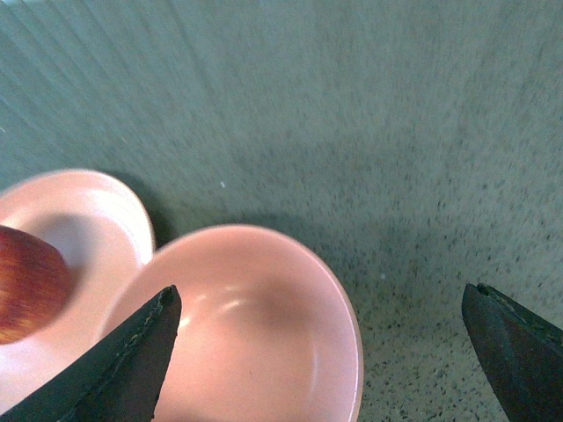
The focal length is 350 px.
(1) Wrist camera view: which way, up or down, to aim the gripper at the bowl seen at (254, 325)?
Solution: down
(2) From the fingertips, how far forward (along the gripper axis) is the apple seen at (26, 282)? (in centimeters)
Solution: 9.0
(3) In this wrist-cam shot, is the apple seen at (26, 282) right of the fingers?
Solution: No.
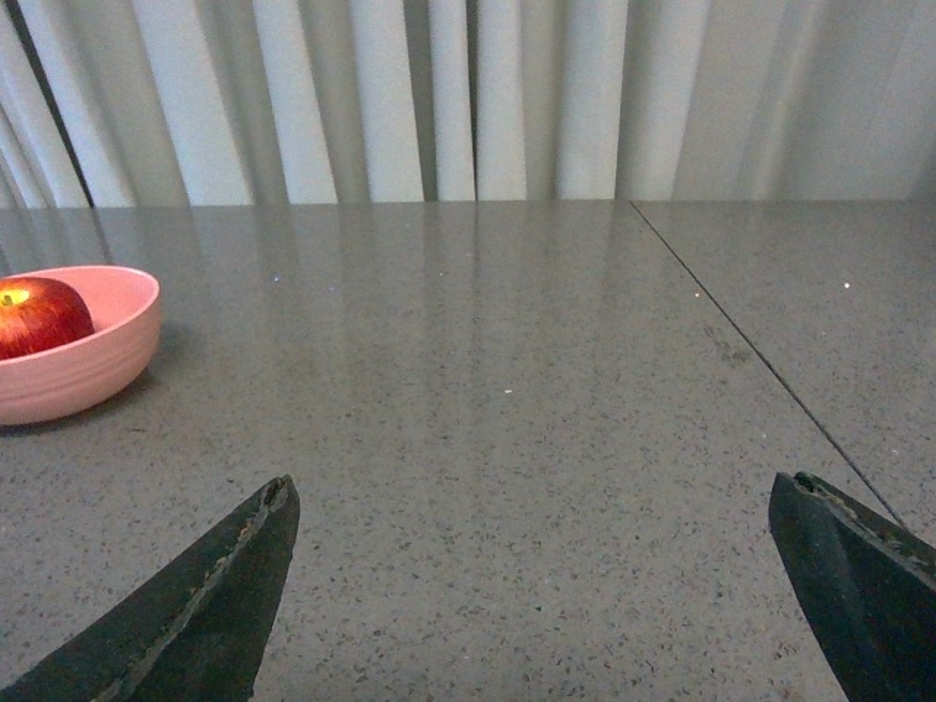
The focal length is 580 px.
(4) From the fingertips, how far forward (along the gripper axis) is the bowl seen at (75, 359)? (in centimeters)
Solution: 17.9
(5) In this wrist-cam shot, is the bowl seen at (75, 359) right of the fingers?
Solution: No.
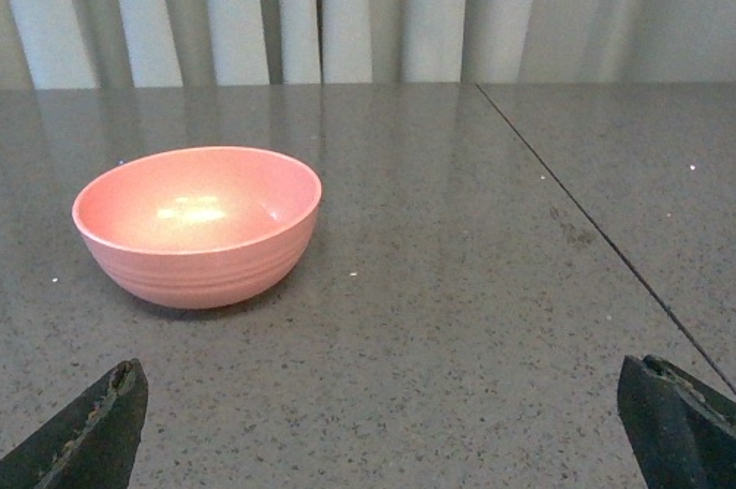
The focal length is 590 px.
(6) From the fingertips, how far forward (along the gripper axis) is the bowl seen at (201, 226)? (in centimeters)
Solution: 26.5
(7) In this wrist-cam shot, is the bowl right of the fingers?
Solution: No.
